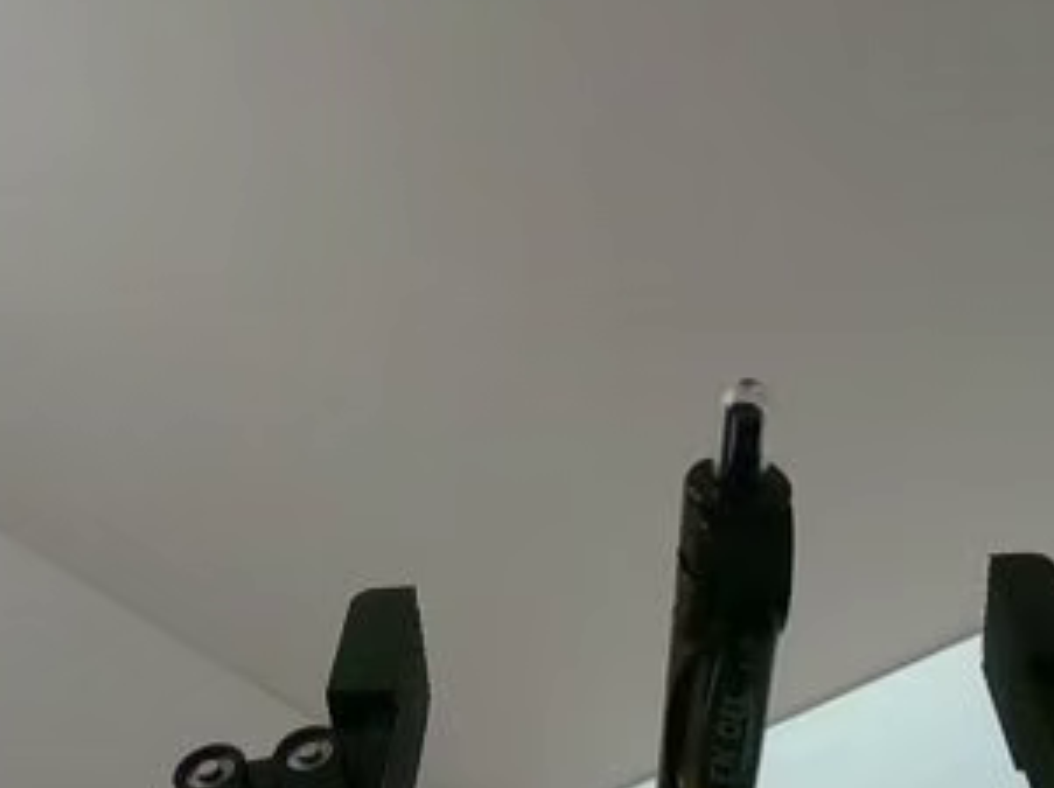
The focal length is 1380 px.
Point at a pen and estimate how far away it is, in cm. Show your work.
Position in the image: (723, 663)
Edge pixels: (669, 638), (774, 647)
Size in the image = √((774 - 669)² + (647 - 638)²) = 105 px
True size ≈ 1.2 cm
Depth = focal length · true size / size in the image = 1380 · 1.2 / 105 = 15.8 cm
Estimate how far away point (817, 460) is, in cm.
54.2
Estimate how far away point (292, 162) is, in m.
0.52
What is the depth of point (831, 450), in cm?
53.4
